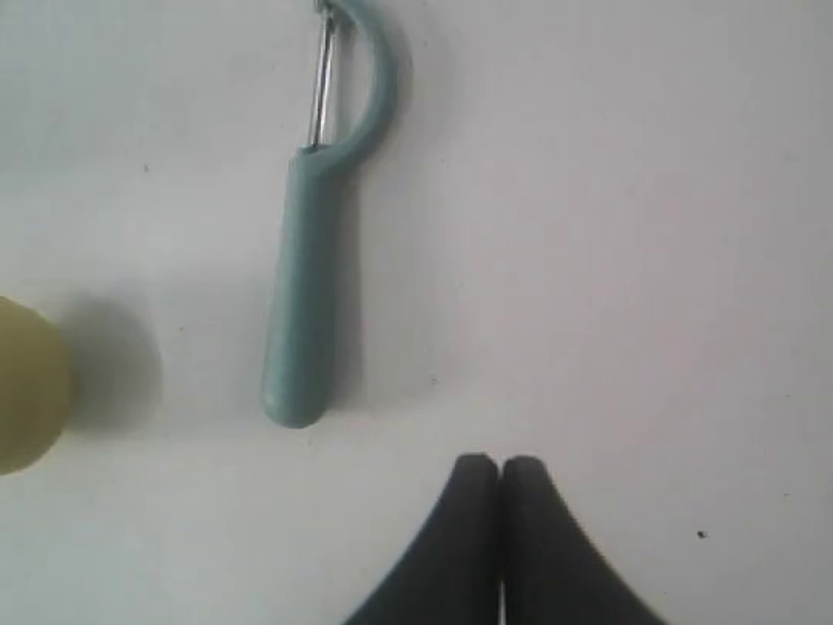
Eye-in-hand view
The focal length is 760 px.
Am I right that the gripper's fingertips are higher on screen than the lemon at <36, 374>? No.
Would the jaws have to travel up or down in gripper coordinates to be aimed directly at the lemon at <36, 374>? Down.
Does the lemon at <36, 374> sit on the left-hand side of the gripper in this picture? Yes.
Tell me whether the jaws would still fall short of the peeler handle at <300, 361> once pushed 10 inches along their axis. No.
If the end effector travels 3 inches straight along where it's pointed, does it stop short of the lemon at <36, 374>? Yes.
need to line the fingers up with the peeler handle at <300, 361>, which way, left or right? Left.
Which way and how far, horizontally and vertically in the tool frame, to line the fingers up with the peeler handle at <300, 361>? 2.7 inches left, 1.1 inches down.
